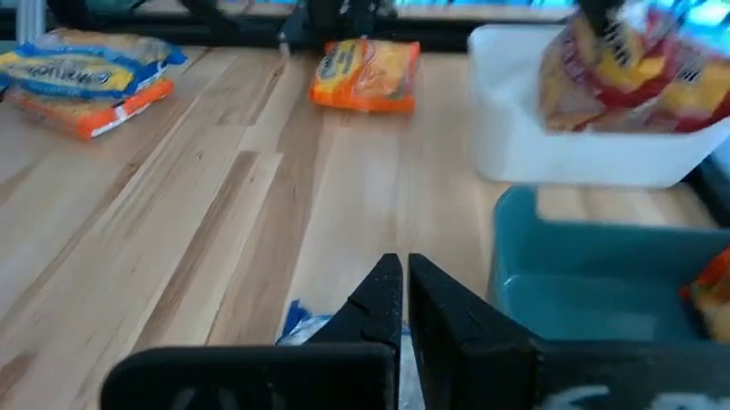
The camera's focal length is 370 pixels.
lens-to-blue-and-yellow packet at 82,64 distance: 361 millimetres
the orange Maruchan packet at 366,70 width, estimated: 104 millimetres
